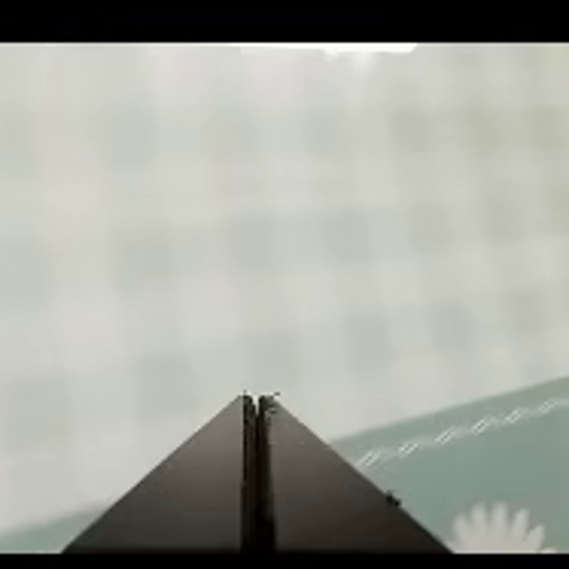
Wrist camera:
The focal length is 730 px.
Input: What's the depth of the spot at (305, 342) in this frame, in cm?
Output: Roughly 48.5 centimeters from the viewpoint.
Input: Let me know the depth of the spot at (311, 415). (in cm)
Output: Roughly 47.6 centimeters from the viewpoint.
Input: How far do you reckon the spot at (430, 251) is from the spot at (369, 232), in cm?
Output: Best guess: 5.3 centimeters.
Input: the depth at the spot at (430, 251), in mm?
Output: Looks like 547 millimeters.
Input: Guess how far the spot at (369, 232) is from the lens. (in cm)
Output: Somewhere near 52.5 centimeters.
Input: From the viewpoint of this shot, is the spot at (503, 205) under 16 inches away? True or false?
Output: False
